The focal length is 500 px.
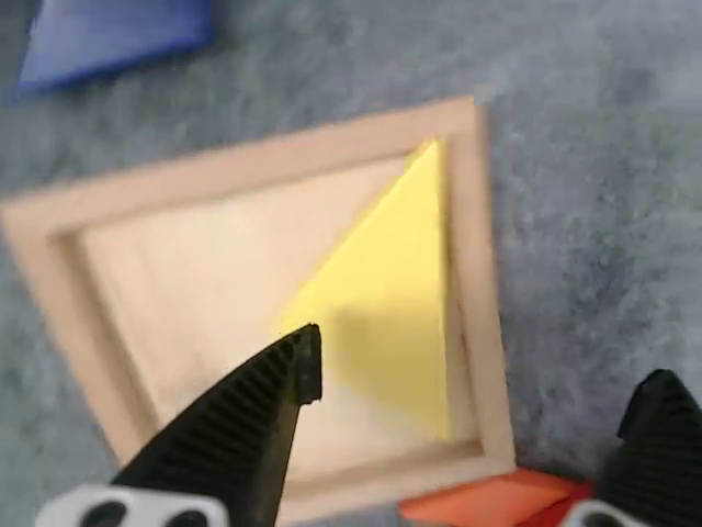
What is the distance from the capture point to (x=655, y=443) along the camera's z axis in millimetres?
87

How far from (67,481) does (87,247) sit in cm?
8.9

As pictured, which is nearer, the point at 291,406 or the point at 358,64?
the point at 291,406

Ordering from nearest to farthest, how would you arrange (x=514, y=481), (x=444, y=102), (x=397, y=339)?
(x=444, y=102), (x=397, y=339), (x=514, y=481)

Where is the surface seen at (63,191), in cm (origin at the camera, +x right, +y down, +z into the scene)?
(-7.1, -1.7, 12.7)

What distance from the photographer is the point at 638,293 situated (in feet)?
0.543

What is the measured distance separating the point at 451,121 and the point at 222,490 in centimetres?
9.9

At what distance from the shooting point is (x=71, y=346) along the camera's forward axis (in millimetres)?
143

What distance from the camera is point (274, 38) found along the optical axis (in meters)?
0.129

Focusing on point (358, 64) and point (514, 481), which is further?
point (514, 481)

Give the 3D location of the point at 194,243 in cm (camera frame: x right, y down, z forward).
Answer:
(-4.2, -0.4, 13.9)

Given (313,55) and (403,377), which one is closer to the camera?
(313,55)

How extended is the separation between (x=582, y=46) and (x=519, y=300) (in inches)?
3.02

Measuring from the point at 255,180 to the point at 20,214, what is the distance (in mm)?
60

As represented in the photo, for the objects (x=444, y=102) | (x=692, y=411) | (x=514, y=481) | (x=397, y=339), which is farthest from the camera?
(x=514, y=481)

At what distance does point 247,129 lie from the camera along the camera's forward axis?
0.447 feet

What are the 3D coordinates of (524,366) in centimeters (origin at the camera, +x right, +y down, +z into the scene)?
(6.2, 3.8, 17.3)

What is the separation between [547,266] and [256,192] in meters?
0.094

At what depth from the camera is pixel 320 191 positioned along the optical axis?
0.136m

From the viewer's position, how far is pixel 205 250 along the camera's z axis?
0.458 ft

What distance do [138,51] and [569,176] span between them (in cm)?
12.2

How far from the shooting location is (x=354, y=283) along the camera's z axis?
143mm

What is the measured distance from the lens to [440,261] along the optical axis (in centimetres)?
14.2
